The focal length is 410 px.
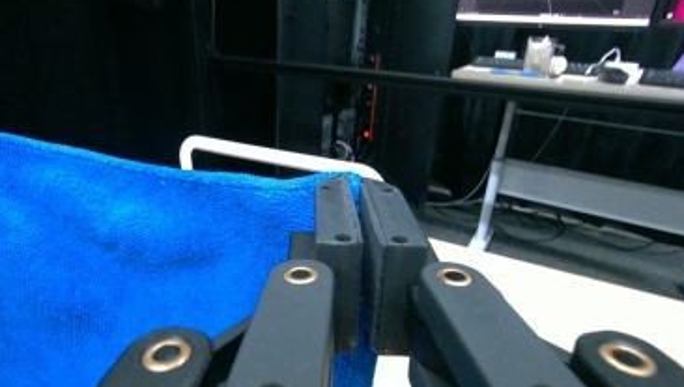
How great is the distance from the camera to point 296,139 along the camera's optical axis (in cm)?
168.9

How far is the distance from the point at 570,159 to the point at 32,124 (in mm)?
2016

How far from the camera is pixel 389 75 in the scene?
113.5 cm

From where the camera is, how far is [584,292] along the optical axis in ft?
1.494

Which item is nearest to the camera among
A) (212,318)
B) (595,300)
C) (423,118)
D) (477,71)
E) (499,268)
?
(212,318)

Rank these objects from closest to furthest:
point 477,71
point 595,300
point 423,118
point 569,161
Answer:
point 595,300 < point 477,71 < point 423,118 < point 569,161

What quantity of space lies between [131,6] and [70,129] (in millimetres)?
444

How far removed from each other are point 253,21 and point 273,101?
0.287 metres

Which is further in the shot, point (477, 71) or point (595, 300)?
point (477, 71)

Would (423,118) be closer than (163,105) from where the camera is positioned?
No

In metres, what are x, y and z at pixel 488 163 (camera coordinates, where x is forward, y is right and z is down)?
(1.978, 0.697, -0.143)

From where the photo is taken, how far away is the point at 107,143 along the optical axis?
1.301m

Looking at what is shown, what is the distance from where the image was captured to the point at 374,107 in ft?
6.898

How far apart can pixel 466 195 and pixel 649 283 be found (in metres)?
0.801

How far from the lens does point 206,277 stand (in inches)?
6.42

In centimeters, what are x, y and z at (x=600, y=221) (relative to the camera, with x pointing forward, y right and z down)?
(190.1, 117.6, 12.8)

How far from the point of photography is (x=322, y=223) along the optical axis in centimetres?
8.7

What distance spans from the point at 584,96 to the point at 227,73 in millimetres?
1181

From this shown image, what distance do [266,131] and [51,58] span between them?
0.721m

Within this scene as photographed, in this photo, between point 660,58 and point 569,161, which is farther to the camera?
point 569,161

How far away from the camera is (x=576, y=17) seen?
1.357 metres

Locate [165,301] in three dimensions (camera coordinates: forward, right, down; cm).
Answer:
(16.9, -7.6, 4.7)

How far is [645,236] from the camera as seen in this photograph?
183.8 cm
